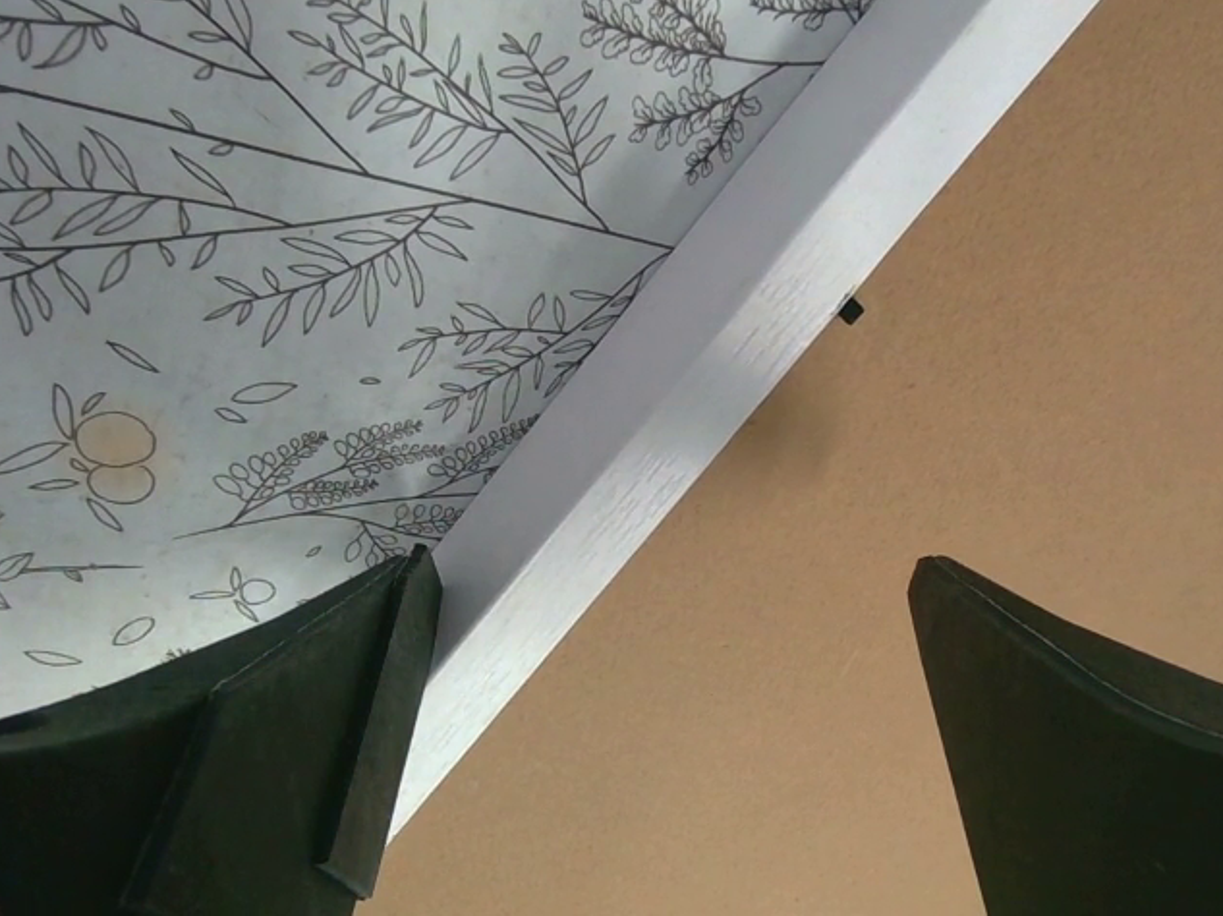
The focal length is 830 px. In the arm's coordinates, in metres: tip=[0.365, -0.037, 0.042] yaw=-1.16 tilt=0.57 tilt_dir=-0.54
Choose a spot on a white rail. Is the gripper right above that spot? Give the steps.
White rail: pixel (713, 356)
Where the gripper would land: (654, 540)
Error right in the picture ≈ 0.011 m
Error up in the picture ≈ 0.036 m
Picture right, in the arm's axes = (cos(yaw), sin(yaw)) = (cos(-1.16), sin(-1.16)) = (0.399, -0.917)
Picture up, in the arm's axes = (-sin(yaw), cos(yaw)) = (0.917, 0.399)
Move = error right * picture right + error up * picture up = 0.011 * (0.399, -0.917) + 0.036 * (0.917, 0.399) = (0.037, 0.004) m
New position = tip + move = (0.365, -0.037) + (0.037, 0.004) = (0.402, -0.033) m
Length of the move = sqrt(0.037^2 + 0.004^2) = 0.037 m
Lined up (within 0.02 m)? 0.037 >= 0.02, so no
